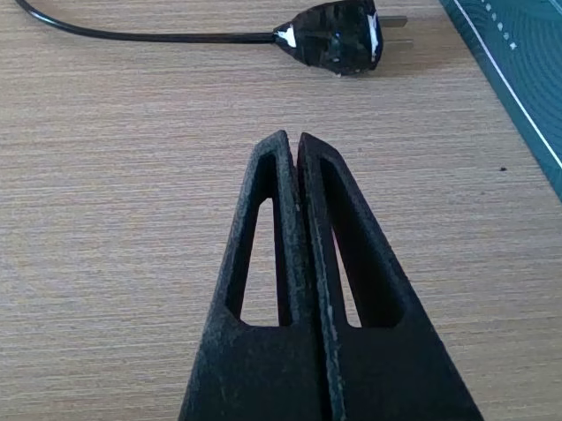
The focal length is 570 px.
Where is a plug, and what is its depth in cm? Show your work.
Location: (332, 40)
Edge pixels: (335, 1), (349, 74)
Size in pixels = sqrt((349 - 335)^2 + (74 - 1)^2) = 74 px
Real size: about 3.0 cm
Depth = focal length * real size / size in pixels = 570 * 3.0 / 74 = 23.1 cm
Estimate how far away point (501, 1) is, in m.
0.23
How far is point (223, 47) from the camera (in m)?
0.25
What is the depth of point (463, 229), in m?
0.22
